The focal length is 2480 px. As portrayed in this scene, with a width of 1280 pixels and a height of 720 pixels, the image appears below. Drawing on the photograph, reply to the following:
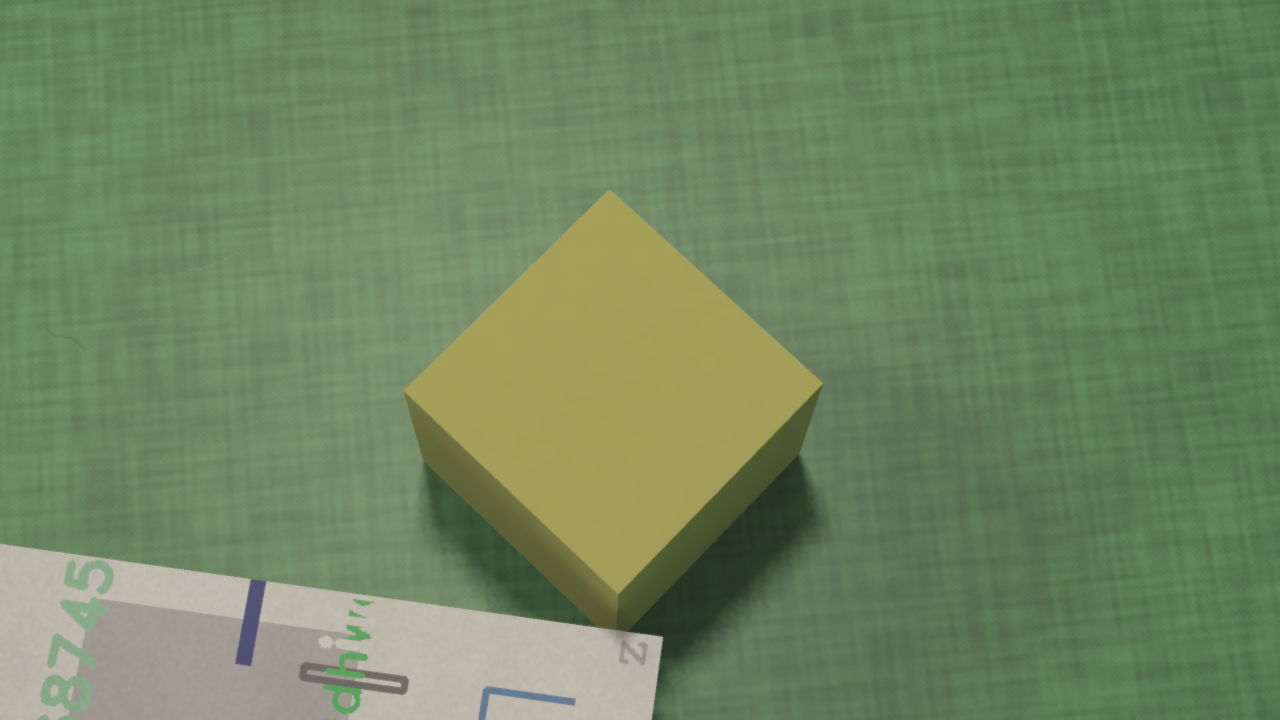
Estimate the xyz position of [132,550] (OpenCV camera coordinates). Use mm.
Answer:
(-80, 30, 392)

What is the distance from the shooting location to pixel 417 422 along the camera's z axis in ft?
1.210

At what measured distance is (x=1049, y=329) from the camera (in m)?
0.404

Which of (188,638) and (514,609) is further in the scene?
(514,609)

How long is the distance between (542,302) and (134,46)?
10.0 cm

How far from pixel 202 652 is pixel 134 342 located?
2.51 inches

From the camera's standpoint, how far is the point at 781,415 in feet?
1.166

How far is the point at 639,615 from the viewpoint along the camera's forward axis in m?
0.387

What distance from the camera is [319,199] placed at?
0.408 m

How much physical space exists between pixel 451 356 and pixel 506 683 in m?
0.048

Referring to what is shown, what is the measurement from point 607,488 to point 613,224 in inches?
1.56

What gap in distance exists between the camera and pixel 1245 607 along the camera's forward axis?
392mm

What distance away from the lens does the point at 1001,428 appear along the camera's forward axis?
400 millimetres

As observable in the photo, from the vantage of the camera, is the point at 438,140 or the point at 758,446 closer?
the point at 758,446

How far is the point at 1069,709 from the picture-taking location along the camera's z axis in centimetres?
38.8

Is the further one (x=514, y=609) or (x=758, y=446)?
(x=514, y=609)

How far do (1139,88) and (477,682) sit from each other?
15.3cm

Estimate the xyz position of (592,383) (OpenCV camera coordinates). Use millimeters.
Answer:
(-7, 3, 356)

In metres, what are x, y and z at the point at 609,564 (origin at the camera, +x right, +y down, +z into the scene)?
(-0.004, 0.029, 0.349)

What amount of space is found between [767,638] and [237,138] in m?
0.120

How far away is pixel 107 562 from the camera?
0.363 meters
